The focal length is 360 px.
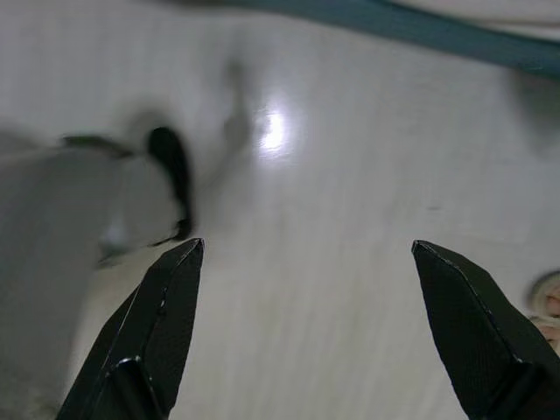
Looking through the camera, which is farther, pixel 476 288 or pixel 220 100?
pixel 220 100

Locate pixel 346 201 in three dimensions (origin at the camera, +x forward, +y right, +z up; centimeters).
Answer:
(60.7, 11.1, 0.9)

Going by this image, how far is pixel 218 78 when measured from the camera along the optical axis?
1.820 feet

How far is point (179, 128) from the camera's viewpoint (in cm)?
57.4

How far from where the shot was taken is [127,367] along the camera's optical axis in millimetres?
66

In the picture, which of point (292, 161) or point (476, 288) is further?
point (292, 161)

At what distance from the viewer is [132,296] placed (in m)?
0.080

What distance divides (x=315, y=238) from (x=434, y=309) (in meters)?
0.536

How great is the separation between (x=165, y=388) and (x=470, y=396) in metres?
0.068

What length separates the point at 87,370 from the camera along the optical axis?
2.56 inches

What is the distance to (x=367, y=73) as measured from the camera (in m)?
0.543

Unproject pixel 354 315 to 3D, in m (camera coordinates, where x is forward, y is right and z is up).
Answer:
(0.674, 0.140, -0.207)

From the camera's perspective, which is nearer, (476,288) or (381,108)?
(476,288)

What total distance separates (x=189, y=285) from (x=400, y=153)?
0.547m

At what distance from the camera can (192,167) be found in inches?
23.10

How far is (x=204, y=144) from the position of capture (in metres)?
0.585

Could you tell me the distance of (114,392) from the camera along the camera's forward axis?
64 millimetres

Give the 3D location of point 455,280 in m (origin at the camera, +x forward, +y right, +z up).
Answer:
(0.088, 0.043, -0.018)

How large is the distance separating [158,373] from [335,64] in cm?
54.2
